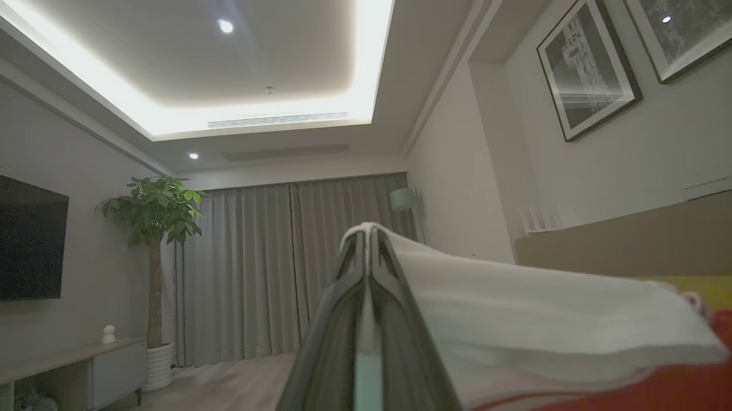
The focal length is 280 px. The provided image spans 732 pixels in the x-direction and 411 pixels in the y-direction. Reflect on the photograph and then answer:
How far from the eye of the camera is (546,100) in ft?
5.24

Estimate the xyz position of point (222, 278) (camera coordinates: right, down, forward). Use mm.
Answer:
(-1664, 709, 3214)

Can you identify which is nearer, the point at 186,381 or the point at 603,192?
the point at 603,192

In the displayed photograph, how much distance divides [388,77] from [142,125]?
224.2cm

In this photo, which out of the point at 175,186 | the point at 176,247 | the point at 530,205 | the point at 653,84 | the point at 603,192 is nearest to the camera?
the point at 653,84

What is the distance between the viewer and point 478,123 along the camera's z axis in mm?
1856

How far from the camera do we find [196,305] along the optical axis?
311.8cm

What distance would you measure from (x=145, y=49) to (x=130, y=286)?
6.501 feet

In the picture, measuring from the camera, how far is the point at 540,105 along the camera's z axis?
5.413 ft

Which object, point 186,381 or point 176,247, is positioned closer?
point 186,381

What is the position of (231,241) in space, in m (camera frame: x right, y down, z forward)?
(-1.598, 0.284, 3.306)

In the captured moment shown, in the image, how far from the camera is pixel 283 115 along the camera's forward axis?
2834 millimetres

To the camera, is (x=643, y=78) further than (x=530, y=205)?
No

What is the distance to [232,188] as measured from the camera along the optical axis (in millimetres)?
3415

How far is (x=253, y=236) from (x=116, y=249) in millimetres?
1289

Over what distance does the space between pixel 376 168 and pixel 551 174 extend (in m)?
2.28

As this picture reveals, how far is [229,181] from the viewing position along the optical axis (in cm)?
339.3

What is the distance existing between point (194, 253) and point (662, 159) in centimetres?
390.7

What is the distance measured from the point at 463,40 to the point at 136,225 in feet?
9.88

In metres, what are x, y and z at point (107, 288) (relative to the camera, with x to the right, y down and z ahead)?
(-2.102, 0.577, 2.188)

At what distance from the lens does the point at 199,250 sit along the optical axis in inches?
127.84

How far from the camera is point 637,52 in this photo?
3.556 feet

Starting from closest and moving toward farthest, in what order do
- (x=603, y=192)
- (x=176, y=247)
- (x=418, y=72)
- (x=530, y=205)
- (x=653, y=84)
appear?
1. (x=653, y=84)
2. (x=603, y=192)
3. (x=530, y=205)
4. (x=418, y=72)
5. (x=176, y=247)
